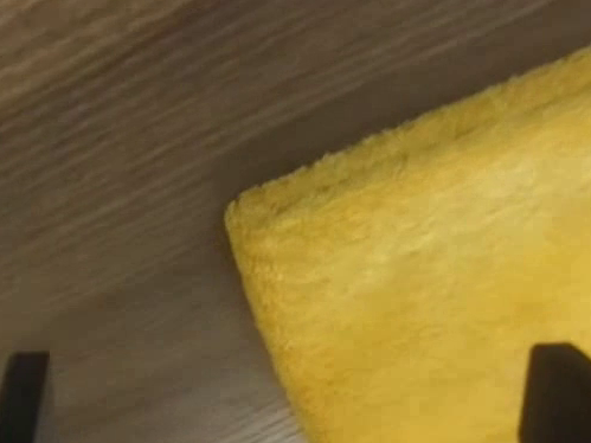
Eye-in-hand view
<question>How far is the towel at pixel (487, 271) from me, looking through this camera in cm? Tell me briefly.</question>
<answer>It's about 31.1 cm away.</answer>
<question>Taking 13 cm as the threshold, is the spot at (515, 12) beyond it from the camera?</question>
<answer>yes</answer>
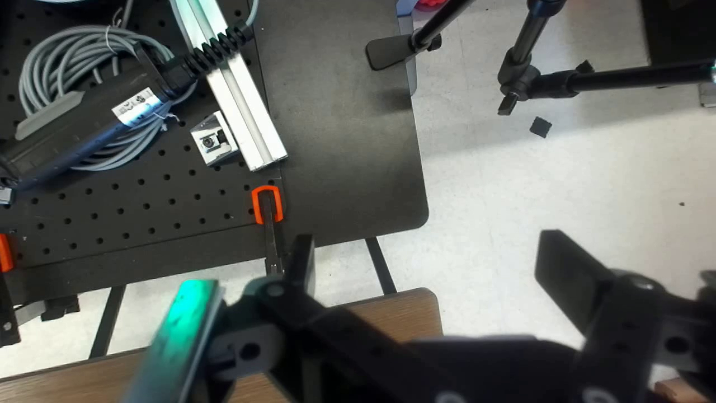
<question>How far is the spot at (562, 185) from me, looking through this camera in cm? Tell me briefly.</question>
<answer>It's about 128.3 cm away.</answer>
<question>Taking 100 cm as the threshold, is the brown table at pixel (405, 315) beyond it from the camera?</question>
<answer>no</answer>
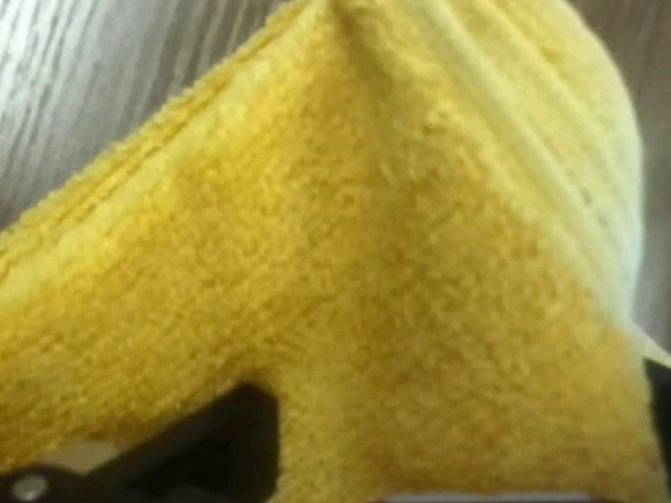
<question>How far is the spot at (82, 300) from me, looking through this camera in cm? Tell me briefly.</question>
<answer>It's about 12.2 cm away.</answer>
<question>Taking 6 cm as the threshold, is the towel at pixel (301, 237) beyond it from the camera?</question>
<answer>yes</answer>
